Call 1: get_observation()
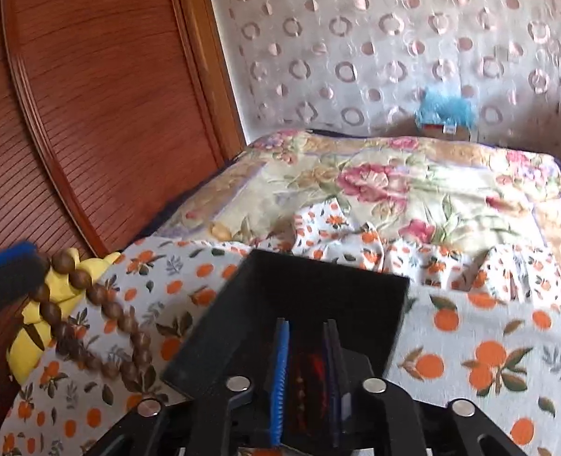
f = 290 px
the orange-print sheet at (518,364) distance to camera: 5.7 inches
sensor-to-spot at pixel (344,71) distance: 65.7 inches
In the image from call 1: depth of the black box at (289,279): 8.9 inches
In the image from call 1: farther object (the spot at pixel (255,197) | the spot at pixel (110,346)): The spot at pixel (255,197)
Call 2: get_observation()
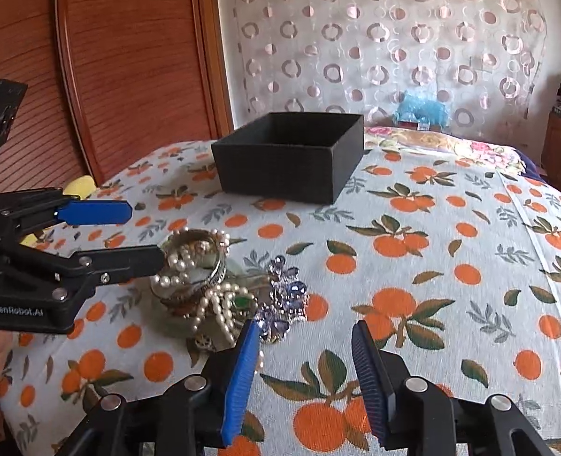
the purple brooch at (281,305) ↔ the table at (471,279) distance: 5.3 inches
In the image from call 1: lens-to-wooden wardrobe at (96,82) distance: 27.5 inches
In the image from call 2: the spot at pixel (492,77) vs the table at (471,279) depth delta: 46.3 inches
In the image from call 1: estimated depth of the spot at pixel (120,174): 33.9 inches
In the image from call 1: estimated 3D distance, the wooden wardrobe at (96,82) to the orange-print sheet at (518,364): 43.7 inches
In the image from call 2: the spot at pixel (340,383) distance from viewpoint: 5.1 inches
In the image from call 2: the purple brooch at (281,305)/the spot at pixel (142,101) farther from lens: The spot at pixel (142,101)
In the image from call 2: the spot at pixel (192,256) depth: 8.1 inches
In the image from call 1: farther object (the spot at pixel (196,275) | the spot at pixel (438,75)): The spot at pixel (438,75)
